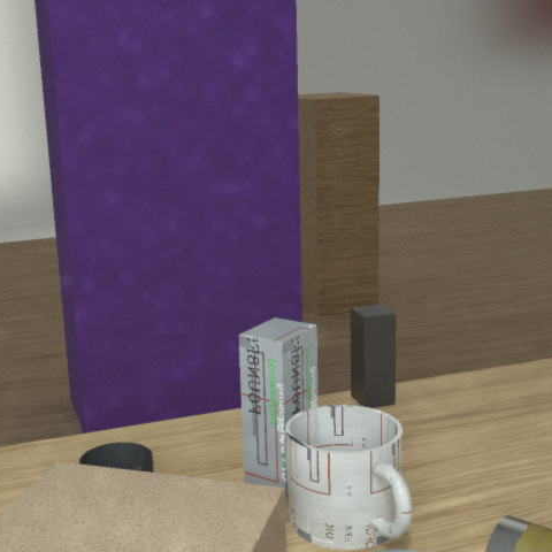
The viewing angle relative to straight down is 75 deg.
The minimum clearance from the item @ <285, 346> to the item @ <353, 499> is 1.0cm.
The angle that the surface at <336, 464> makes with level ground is 90 deg.
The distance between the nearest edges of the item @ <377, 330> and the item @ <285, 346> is 12.6cm.
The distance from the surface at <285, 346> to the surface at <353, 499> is 11.3cm.
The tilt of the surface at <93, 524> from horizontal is 0 deg.
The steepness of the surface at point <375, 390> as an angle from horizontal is 90 deg.
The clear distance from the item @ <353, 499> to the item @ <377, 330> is 15.3cm.
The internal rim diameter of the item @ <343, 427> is 7.1cm.
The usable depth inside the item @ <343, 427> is 6.6cm.
